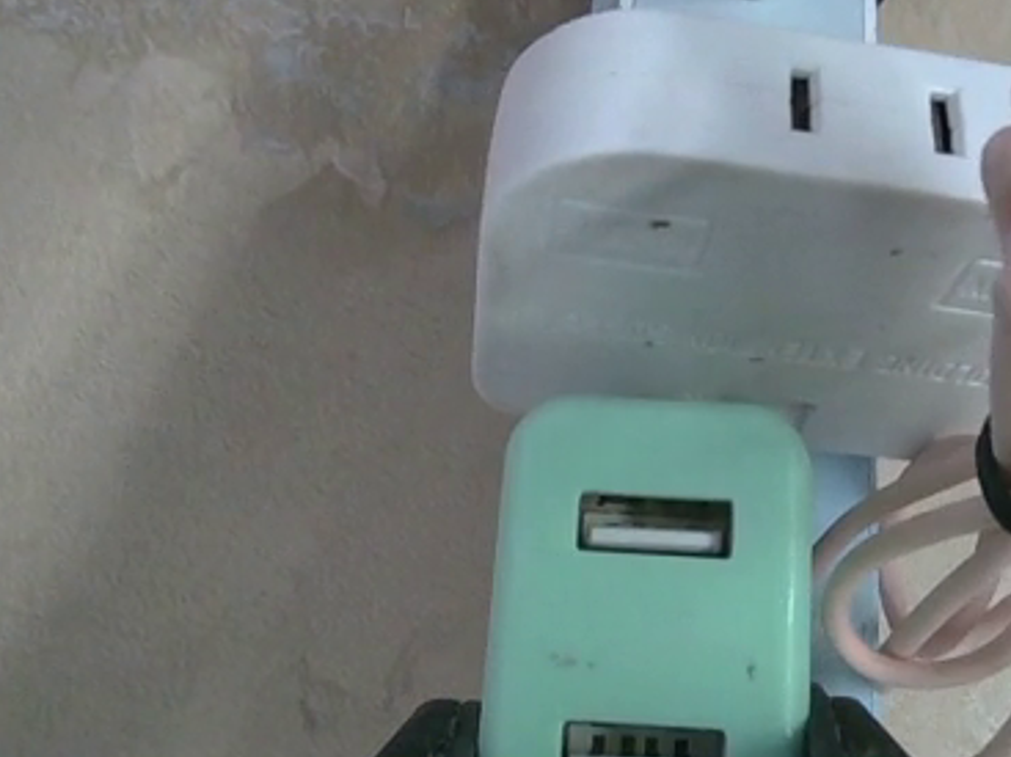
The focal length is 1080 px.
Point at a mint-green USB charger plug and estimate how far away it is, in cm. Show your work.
Pixel: (645, 667)
Opposite edges: (489, 650), (809, 665)
Size in pixels = √((809 - 489)² + (665 - 650)²) = 320 px
Physical size ≈ 2.5 cm
Distance from the camera = focal length × physical size / size in pixels = 1080 × 2.5 / 320 = 8.4 cm
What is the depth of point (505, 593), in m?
0.086
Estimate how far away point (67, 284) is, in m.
0.180
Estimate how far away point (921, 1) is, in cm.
20.6
